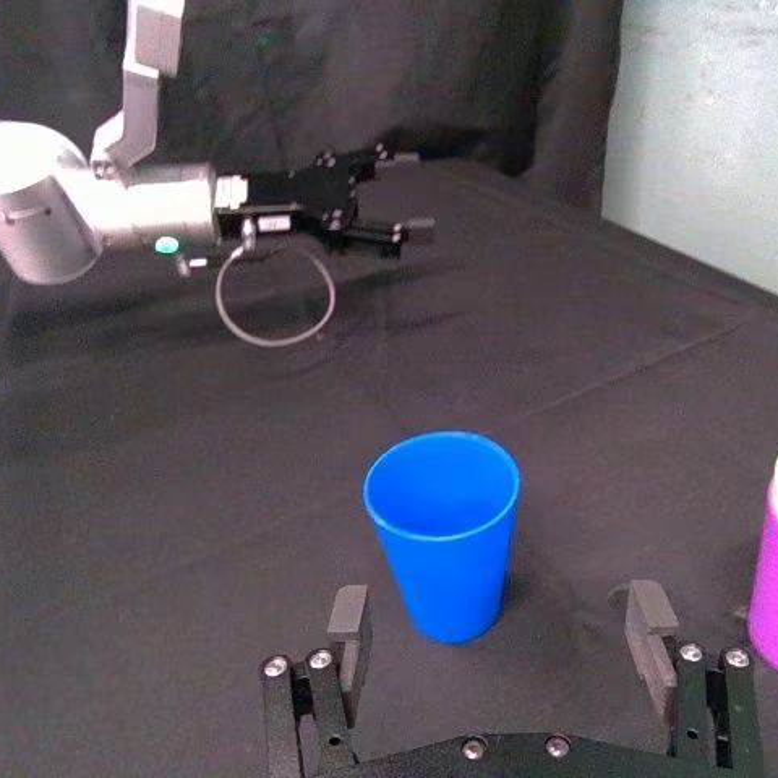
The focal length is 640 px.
max dimension of the blue cup at (x=440, y=493):
9.3 centimetres
measured depth of the blue cup at (x=440, y=493):
30.3 centimetres
